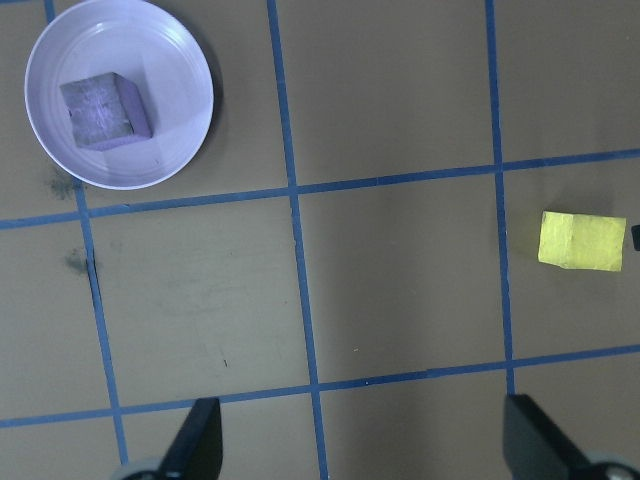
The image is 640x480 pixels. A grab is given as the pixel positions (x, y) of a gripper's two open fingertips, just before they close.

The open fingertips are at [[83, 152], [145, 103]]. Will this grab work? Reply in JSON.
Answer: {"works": true}

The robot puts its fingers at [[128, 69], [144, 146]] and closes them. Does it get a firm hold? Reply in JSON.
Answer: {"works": true}

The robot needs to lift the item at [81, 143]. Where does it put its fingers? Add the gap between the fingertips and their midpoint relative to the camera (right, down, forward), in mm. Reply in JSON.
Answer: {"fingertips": [[102, 156], [123, 73]], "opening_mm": 90, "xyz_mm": [-224, -128, 487]}

